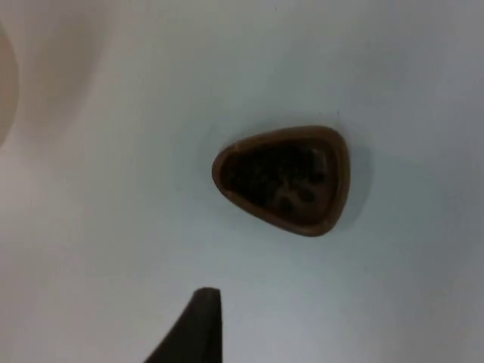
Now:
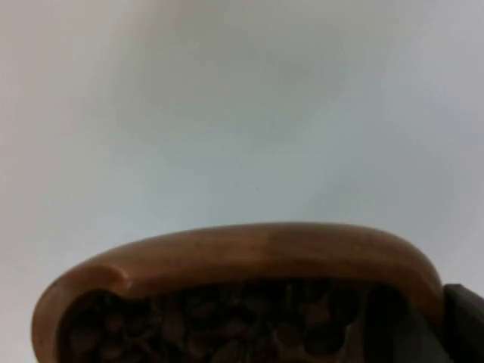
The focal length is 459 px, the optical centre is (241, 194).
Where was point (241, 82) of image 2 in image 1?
[306, 21]
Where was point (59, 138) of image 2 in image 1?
[172, 95]
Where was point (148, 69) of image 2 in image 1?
[230, 29]
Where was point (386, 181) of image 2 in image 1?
[466, 81]
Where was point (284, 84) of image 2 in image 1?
[345, 13]
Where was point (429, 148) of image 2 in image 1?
out of view
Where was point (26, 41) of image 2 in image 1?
[143, 29]
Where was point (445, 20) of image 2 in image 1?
out of view
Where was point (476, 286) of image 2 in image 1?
out of view
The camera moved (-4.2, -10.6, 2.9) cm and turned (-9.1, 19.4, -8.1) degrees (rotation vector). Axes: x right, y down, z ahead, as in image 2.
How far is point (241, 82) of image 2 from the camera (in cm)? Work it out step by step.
Same point in image 1: (306, 21)
Lens distortion: small
Corrected for the turn = (306, 21) rotated by (9.1, -19.4, 8.1) degrees = (180, -68)
Parallax in y = -68 - 82 = -150 px
Pixels from centre = -68 - 194 = -262 px
Depth = (focal length · move down - pixels from centre · move ahead) / parallax = (459 · (-10.6) - (-262) · 2.9) / (-150) = (-4865.4 - (-759.8)) / (-150) = -4105.6 / (-150) = 27.4 cm
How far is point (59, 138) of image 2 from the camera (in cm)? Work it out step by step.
Same point in image 1: (172, 95)
Lens distortion: small
Corrected for the turn = (172, 95) rotated by (9.1, -19.4, 8.1) degrees = (13, -25)
Parallax in y = -25 - 138 = -163 px
Pixels from centre = -25 - 194 = -219 px
Depth = (focal length · move down - pixels from centre · move ahead) / parallax = (459 · (-10.6) - (-219) · 2.9) / (-163) = (-4865.4 - (-635.1)) / (-163) = -4230.3 / (-163) = 26.0 cm
